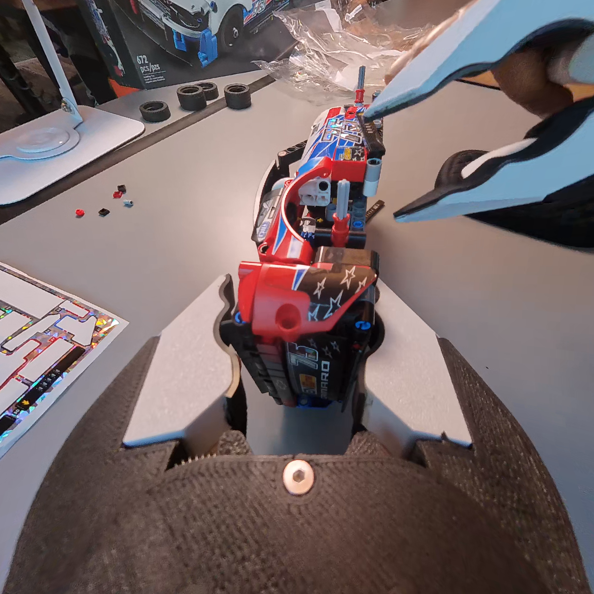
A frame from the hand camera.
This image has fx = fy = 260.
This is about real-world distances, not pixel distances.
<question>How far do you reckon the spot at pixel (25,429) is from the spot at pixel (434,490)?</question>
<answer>9.6 inches.</answer>
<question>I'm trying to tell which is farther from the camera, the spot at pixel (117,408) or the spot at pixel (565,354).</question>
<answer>The spot at pixel (565,354).</answer>
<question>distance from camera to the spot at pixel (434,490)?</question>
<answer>1.9 inches.</answer>
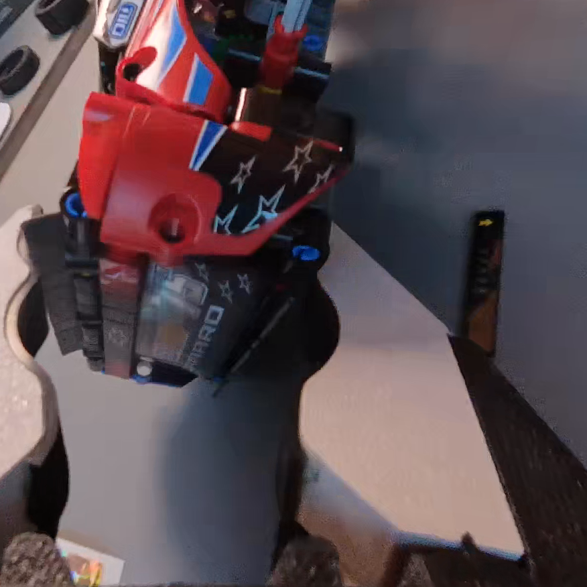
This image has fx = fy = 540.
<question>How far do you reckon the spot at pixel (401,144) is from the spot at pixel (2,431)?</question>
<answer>7.3 inches.</answer>
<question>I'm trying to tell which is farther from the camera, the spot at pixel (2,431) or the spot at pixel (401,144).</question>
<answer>The spot at pixel (401,144).</answer>
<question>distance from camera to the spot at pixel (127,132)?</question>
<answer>3.3 inches.</answer>
